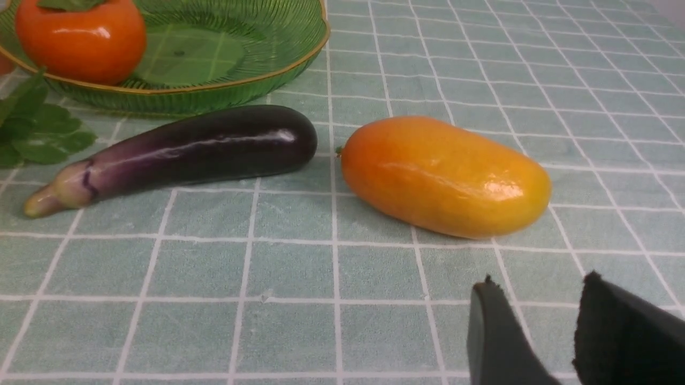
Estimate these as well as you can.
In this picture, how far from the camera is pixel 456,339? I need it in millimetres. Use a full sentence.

Looking through the camera, pixel 456,339 is about 242 millimetres away.

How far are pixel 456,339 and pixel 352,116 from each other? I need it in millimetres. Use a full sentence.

In the real scene, pixel 456,339 and pixel 352,116 are separated by 200 millimetres, point to point.

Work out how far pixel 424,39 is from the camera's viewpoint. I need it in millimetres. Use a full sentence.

The estimated depth of pixel 424,39 from the camera is 492 millimetres.

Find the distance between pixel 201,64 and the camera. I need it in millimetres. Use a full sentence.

In camera coordinates, pixel 201,64 has a depth of 408 millimetres.

